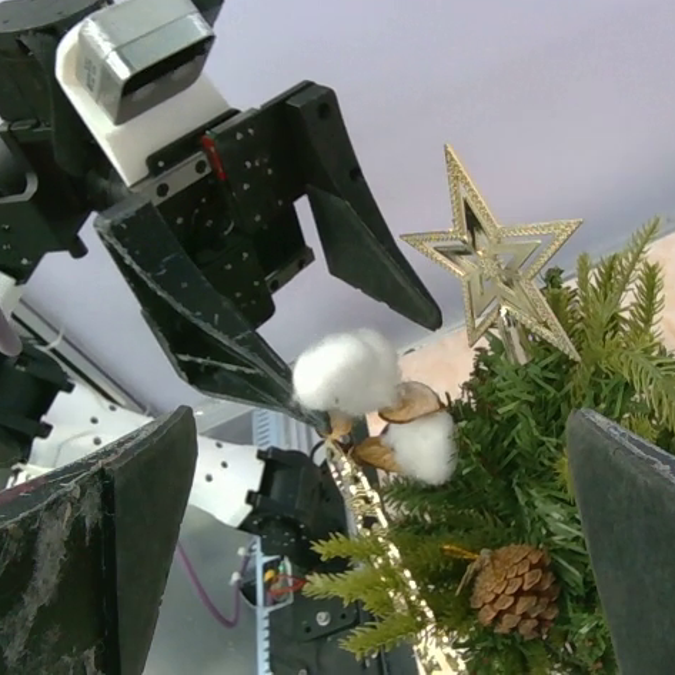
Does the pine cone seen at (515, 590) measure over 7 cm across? no
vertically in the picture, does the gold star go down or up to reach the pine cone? down
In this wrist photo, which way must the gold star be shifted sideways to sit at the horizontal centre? left
